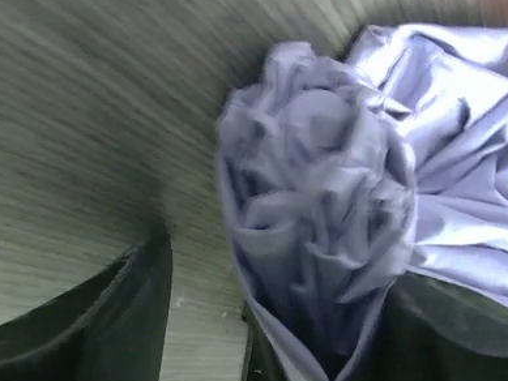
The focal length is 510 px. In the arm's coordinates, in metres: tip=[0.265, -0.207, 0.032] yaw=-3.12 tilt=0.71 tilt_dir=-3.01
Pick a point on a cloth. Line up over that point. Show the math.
Cloth: pixel (448, 154)
Where the gripper would land: (214, 206)
Error right in the image ≈ 0.078 m
Error up in the image ≈ -0.003 m
Image right, in the arm's axes = (cos(yaw), sin(yaw)) = (cos(-3.12), sin(-3.12)) = (-1.000, -0.022)
Image up, in the arm's axes = (-sin(yaw), cos(yaw)) = (0.022, -1.000)
Move = error right × image right + error up × image up = 0.078 × (-1.000, -0.022) + (-0.003) × (0.022, -1.000) = (-0.078, 0.001) m
Goal = tip + move = (0.265, -0.207) + (-0.078, 0.001) = (0.187, -0.206) m
Length of the move = √((-0.078)² + 0.001²) = 0.078 m
Lined up before the move (within 0.02 m)? 0.078 ≥ 0.02, so no
